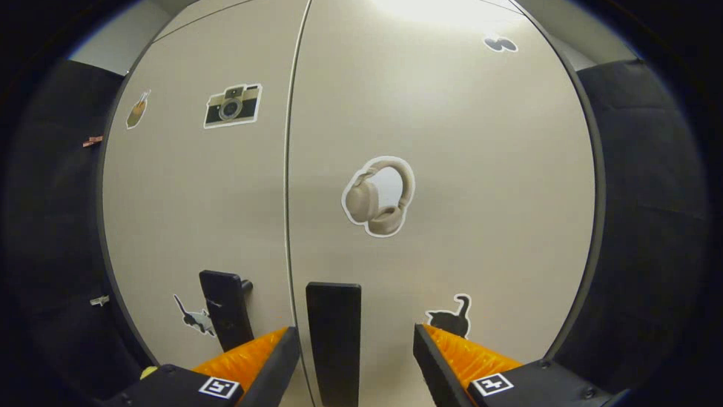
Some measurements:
From the camera, how far is point (x=368, y=53), in mm? Roughly is fine.
145 mm

which one closer to camera, point (x=197, y=123) or point (x=472, y=356)?
point (x=472, y=356)

Point (x=154, y=184): less than 300 mm from camera?
yep

Would you say point (x=517, y=256) lies more than 80 mm from where the camera is?
yep

